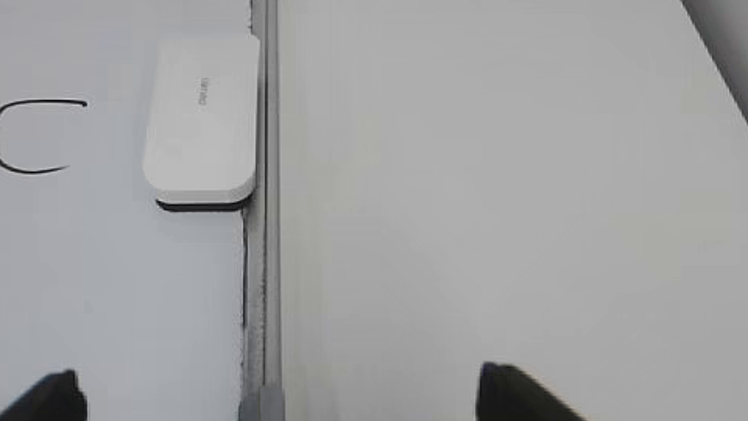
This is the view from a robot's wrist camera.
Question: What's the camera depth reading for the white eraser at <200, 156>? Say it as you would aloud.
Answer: Sixteen inches.

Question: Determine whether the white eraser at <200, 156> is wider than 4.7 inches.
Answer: Nope.

